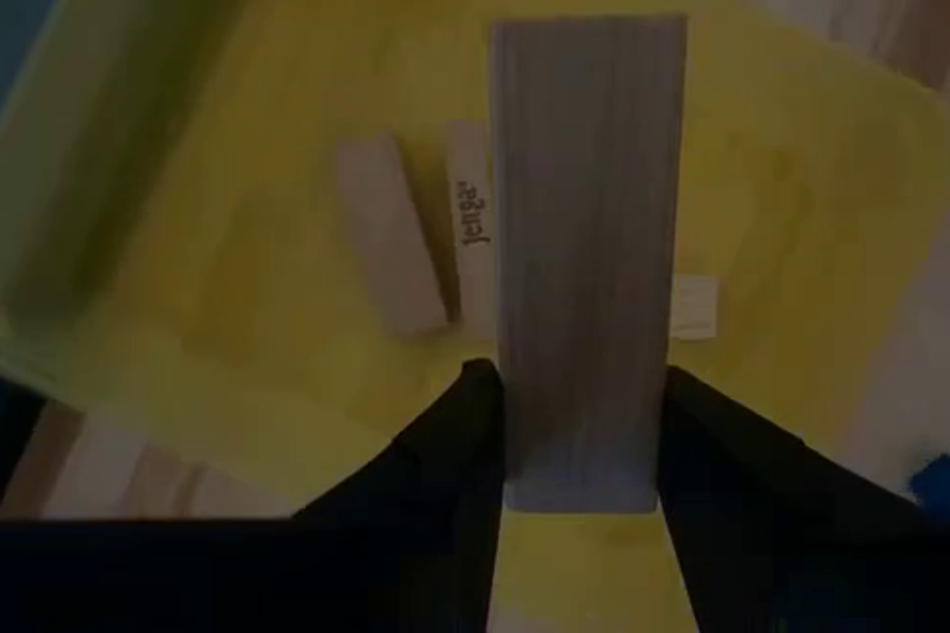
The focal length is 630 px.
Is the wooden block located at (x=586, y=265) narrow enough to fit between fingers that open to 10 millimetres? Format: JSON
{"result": false}
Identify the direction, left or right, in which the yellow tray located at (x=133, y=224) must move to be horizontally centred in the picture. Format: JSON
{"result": "right"}
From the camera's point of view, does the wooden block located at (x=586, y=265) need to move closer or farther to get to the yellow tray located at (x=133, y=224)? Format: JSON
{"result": "farther"}
